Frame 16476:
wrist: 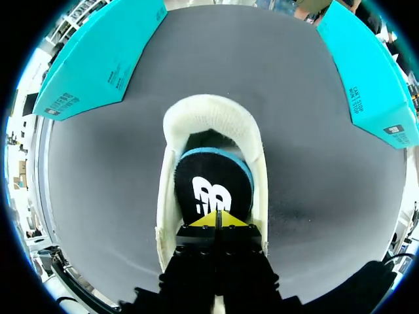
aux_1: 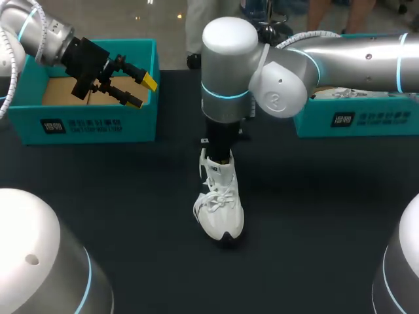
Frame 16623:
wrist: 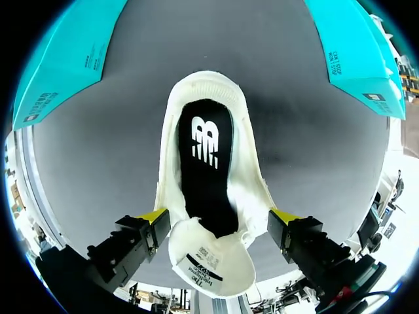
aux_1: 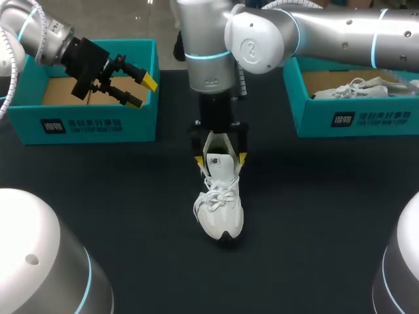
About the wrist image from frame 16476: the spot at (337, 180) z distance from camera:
15.7 cm.
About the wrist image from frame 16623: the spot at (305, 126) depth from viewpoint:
19.3 cm.
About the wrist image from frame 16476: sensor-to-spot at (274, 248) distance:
15.9 cm.
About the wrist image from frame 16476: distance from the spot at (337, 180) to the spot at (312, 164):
6.4 cm.
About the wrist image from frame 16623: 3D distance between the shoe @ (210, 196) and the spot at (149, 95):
15.9 cm.
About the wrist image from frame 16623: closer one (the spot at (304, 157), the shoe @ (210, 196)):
The shoe @ (210, 196).
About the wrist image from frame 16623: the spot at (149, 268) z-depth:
27.7 cm.
